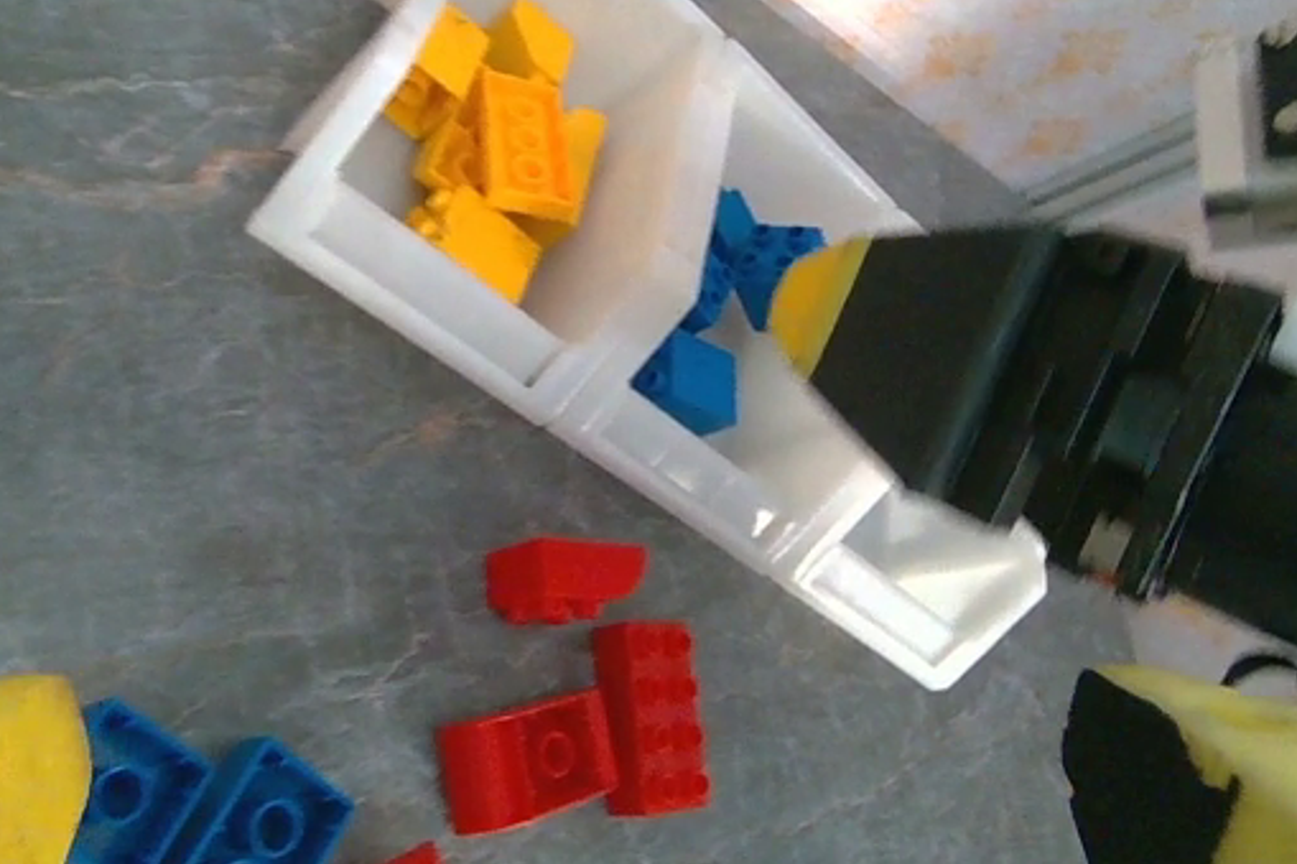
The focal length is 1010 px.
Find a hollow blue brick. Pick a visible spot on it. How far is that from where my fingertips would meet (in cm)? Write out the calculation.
Where the fingertips would meet: pixel (568, 722), depth ≈ 9.4 cm
Hollow blue brick: pixel (763, 258), depth ≈ 43.2 cm
Forward = object depth - fingertip depth = 43.2 - 9.4 = 33.8 cm
Right of the fingertips ≈ 8.8 cm
Down from the fingertips ≈ -7.5 cm
Total distance = √(forward² + right² + down²) = √(33.8² + 8.8² + (-7.5)²) = 35.7 cm
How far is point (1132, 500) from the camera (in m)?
0.197
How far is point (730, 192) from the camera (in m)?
0.461
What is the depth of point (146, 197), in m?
0.310
